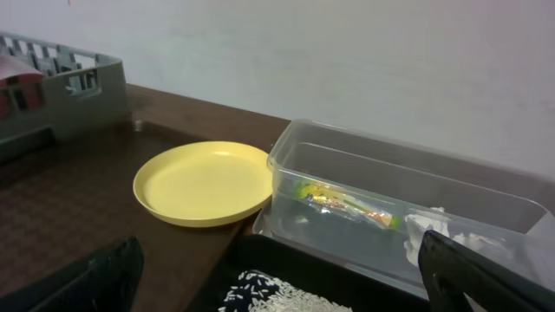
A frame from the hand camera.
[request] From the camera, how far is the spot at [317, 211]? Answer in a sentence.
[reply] Relative to the camera, the spot at [317, 211] sits at a depth of 35.3 centimeters.
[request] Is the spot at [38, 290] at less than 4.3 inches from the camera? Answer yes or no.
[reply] yes
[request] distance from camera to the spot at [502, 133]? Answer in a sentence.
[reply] The spot at [502, 133] is at a depth of 52.8 centimeters.
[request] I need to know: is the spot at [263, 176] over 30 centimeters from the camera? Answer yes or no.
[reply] yes
